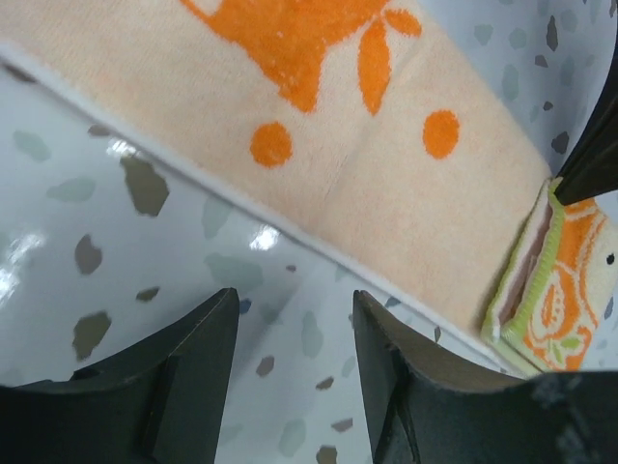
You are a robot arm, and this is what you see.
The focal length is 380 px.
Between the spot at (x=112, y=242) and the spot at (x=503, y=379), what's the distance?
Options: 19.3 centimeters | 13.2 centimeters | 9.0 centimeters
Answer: 13.2 centimeters
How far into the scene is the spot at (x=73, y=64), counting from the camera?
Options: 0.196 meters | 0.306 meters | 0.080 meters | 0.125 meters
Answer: 0.125 meters
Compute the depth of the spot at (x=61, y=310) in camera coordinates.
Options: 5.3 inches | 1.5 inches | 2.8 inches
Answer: 5.3 inches
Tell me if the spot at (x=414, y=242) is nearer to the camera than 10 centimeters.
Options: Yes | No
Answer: No
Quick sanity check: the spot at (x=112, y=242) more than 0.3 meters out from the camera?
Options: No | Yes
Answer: No
